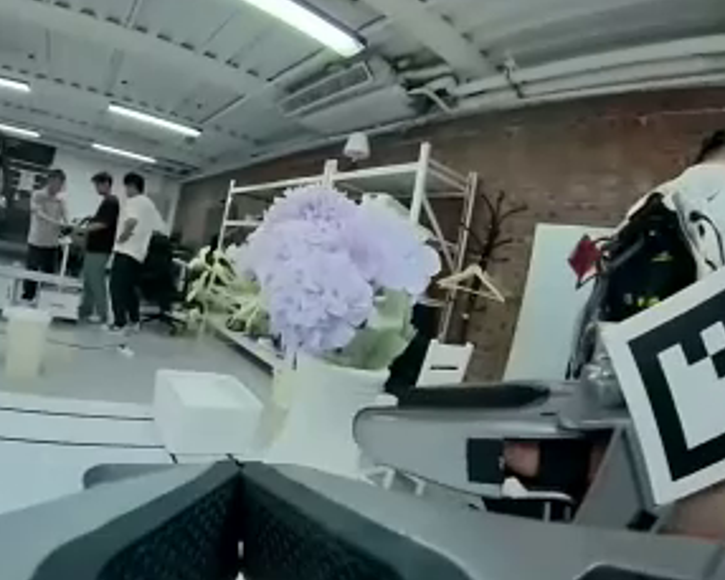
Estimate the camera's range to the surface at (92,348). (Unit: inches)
Roughly 100.0 in.

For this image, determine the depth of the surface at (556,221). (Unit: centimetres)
Depth: 253.6 cm.

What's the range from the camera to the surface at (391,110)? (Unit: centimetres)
It's roughly 327.0 cm from the lens.

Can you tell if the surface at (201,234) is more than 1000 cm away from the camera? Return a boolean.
false

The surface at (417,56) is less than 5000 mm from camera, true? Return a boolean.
true

